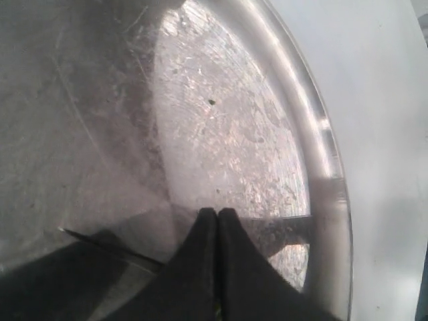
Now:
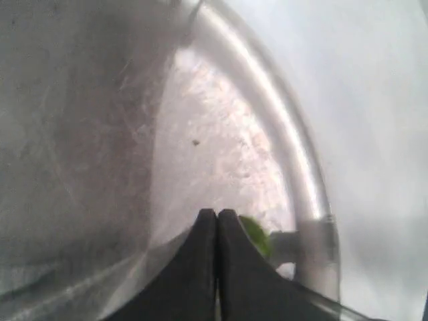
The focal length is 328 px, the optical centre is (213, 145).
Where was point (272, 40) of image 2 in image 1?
[284, 3]
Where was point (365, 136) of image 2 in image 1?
[372, 112]
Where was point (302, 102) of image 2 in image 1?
[313, 72]
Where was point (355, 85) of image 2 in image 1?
[362, 59]
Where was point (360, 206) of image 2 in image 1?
[368, 183]
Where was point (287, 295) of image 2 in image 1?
on the gripper
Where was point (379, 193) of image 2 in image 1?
[384, 170]
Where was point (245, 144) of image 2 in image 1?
[259, 112]
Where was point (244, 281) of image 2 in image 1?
on the gripper
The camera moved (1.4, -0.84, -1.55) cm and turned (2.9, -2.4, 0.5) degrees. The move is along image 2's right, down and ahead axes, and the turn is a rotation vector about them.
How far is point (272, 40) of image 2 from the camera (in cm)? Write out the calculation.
In image 1: (284, 3)
Lens distortion: small
Without the rotation = (284, 3) rotated by (-2.9, 2.4, -0.5) degrees = (296, 20)
Disparity in x = 296 - 272 = 24 px
Pixels from centre = 296 - 213 = 83 px
Depth = (focal length * move right - pixels from centre * move ahead) / disparity = (328 * 1.4 - 83 * (-1.55)) / 24 = (459.2 - (-128.65)) / 24 = 587.85 / 24 = 24.5 cm
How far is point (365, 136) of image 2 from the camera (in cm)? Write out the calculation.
In image 1: (372, 112)
Lens distortion: small
Without the rotation = (372, 112) rotated by (-2.9, 2.4, -0.5) degrees = (388, 127)
Disparity in x = 388 - 365 = 23 px
Pixels from centre = 388 - 213 = 175 px
Depth = (focal length * move right - pixels from centre * move ahead) / disparity = (328 * 1.4 - 175 * (-1.55)) / 23 = (459.2 - (-271.25)) / 23 = 730.45 / 23 = 31.8 cm
